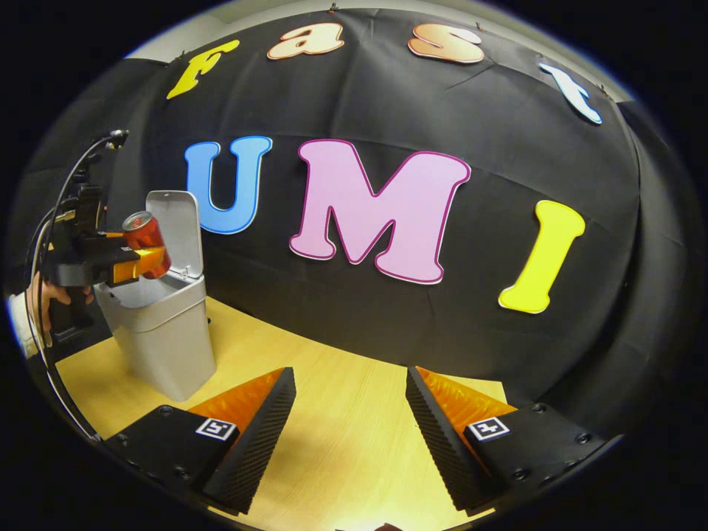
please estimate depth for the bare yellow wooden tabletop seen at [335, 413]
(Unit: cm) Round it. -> 43
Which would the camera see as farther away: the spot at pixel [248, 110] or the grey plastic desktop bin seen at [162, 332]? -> spot at pixel [248, 110]
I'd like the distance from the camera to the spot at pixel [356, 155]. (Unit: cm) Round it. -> 42
